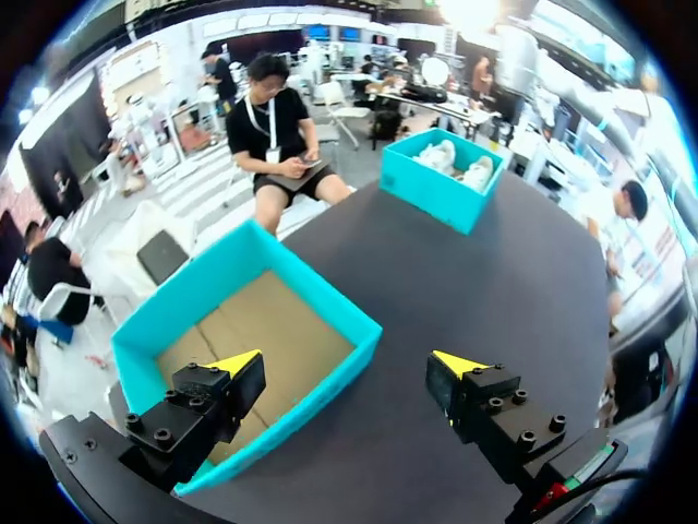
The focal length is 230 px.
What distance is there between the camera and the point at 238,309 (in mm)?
430

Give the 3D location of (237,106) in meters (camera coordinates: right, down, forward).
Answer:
(-0.596, -0.873, 0.924)

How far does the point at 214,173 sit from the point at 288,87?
1868 millimetres

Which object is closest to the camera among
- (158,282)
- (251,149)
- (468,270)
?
(468,270)

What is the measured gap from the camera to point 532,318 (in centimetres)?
41.4

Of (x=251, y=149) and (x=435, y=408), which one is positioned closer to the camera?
(x=435, y=408)

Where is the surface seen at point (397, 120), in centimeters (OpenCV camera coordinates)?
(65.6, -190.1, 250.9)

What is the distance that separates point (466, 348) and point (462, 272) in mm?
186

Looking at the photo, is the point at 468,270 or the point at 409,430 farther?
the point at 468,270

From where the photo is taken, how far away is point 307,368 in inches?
14.47

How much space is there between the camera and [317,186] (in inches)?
44.03

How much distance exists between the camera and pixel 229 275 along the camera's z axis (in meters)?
0.413

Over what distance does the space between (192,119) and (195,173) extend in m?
2.461

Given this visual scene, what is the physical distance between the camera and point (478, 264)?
0.509 m

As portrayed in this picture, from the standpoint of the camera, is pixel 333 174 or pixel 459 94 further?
pixel 459 94

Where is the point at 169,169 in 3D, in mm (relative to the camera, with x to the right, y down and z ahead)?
(-2800, -1541, 2602)

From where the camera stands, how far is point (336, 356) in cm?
38.3

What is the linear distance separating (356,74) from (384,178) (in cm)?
344.8

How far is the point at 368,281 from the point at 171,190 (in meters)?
3.007

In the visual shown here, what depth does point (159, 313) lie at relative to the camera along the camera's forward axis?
31.0cm

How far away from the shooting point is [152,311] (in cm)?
29.3

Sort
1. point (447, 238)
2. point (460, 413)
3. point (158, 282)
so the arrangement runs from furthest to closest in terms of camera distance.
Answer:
point (158, 282) → point (447, 238) → point (460, 413)

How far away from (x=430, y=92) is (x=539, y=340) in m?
2.274
